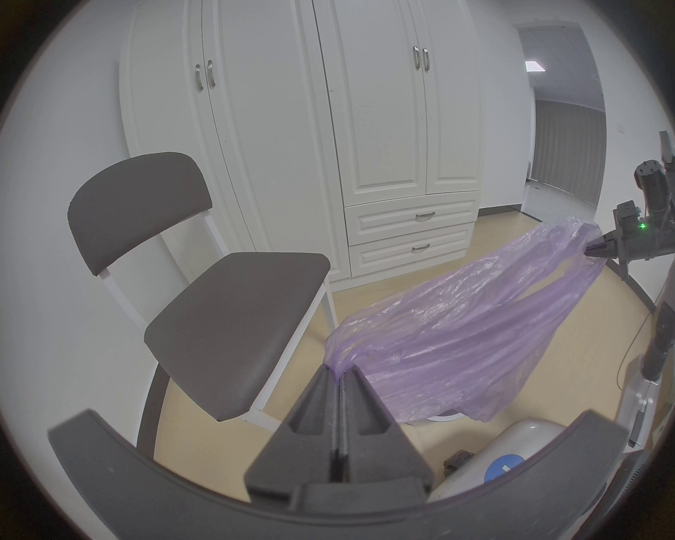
1. Guess how far pixel (314, 272) is from the lens.
Options: 38.3cm | 80.2cm | 55.4cm | 26.4cm
38.3cm
2. From the viewpoint of this shot, is pixel (433, 196) under 45cm away?
Options: No | Yes
No
3. Please estimate how far pixel (220, 122) lies from pixel (433, 129).
Options: 82.2cm | 134.2cm
82.2cm
4. From the camera, how far is pixel (361, 107)?
Options: 112.5cm | 51.4cm
51.4cm
